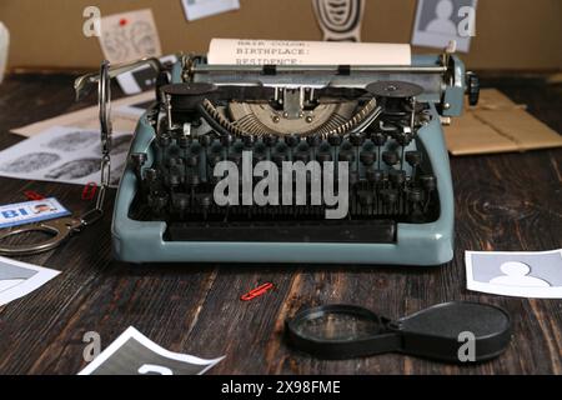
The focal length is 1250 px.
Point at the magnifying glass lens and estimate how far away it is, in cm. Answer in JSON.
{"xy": [337, 326], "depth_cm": 97.8}
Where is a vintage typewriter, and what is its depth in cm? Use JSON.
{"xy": [294, 133], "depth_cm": 118.6}
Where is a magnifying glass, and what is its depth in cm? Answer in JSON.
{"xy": [404, 331], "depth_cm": 94.1}
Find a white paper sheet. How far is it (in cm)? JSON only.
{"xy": [305, 54], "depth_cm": 125.4}
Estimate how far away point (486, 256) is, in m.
1.094
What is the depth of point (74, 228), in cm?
114.9
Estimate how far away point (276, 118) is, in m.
1.203
